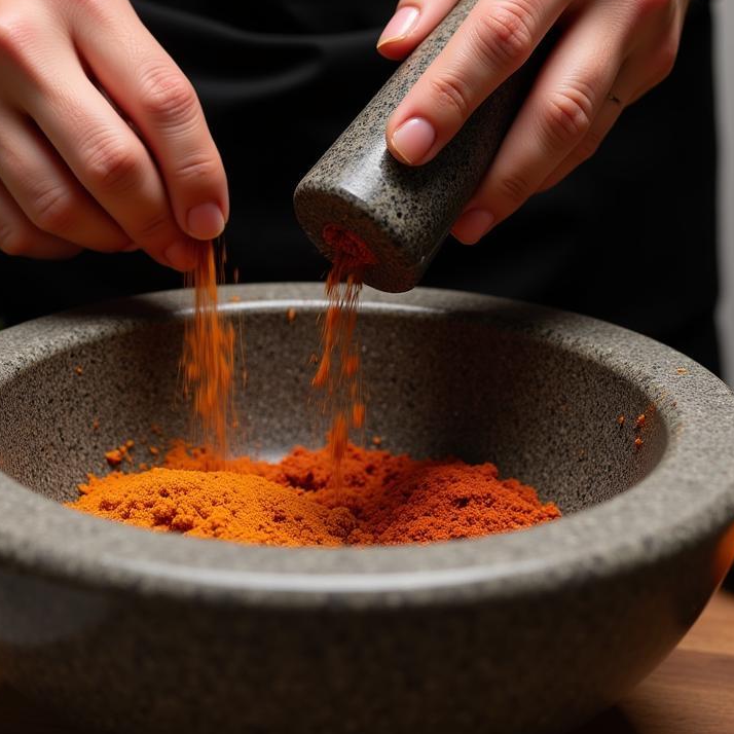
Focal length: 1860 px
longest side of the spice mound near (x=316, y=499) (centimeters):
15.3
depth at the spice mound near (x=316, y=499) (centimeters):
62.1
